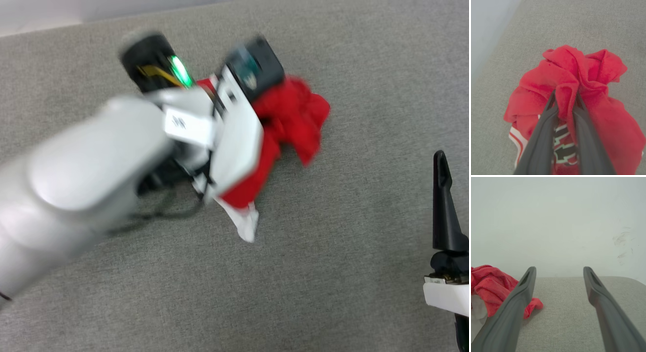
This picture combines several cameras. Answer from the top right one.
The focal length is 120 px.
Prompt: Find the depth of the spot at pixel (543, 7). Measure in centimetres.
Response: 31.8 centimetres

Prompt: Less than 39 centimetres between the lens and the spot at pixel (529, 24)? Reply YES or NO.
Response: YES

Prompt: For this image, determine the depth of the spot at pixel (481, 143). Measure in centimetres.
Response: 23.9 centimetres

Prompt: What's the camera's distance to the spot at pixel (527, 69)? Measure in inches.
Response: 10.3 inches

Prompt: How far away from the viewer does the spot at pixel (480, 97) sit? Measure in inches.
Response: 10.9 inches

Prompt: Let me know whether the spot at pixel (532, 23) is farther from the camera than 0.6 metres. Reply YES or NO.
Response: NO

